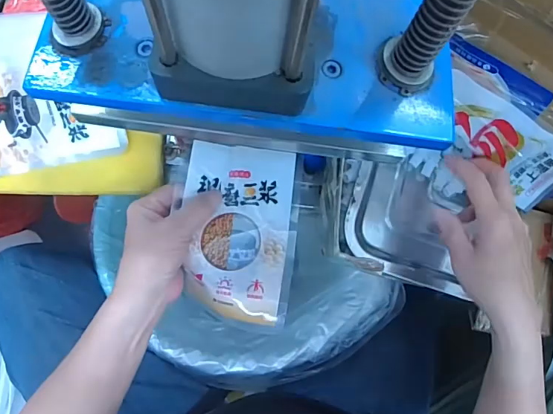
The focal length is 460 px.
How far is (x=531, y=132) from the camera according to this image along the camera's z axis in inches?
13.48

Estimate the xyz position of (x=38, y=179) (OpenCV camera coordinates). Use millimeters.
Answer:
(-230, -21, 405)

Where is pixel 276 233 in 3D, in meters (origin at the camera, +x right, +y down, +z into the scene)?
(0.000, 0.023, 0.384)

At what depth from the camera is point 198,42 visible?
0.576 feet

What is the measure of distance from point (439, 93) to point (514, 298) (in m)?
0.184

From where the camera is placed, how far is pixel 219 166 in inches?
15.43

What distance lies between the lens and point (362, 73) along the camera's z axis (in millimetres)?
229

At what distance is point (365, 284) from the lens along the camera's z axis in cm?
54.4

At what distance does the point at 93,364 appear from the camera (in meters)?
0.323

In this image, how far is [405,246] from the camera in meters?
0.451

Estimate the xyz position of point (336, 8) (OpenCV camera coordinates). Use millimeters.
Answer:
(36, -107, 235)

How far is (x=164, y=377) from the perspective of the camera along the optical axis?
1.647ft

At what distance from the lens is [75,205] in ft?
2.232
